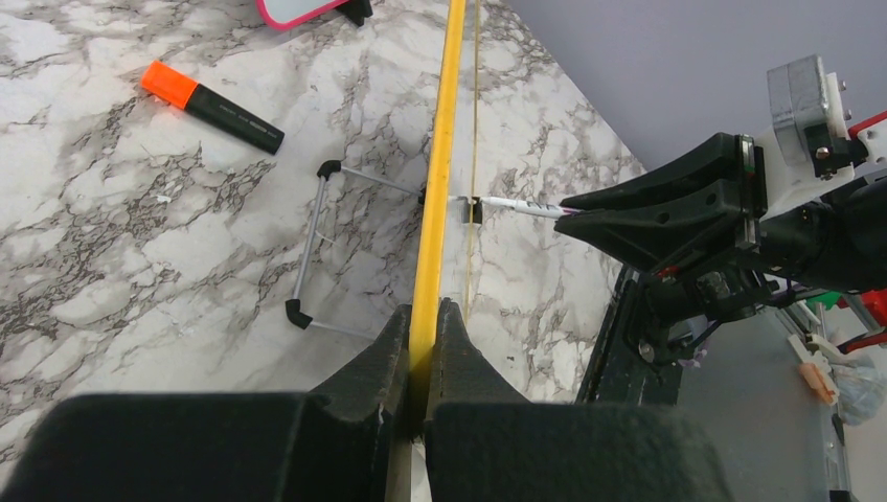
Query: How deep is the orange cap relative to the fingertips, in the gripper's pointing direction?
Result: 23.7 centimeters
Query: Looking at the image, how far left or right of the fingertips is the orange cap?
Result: 20.2 centimeters to the left
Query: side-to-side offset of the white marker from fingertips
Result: 8.6 centimeters to the right
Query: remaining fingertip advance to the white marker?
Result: 17.1 centimeters
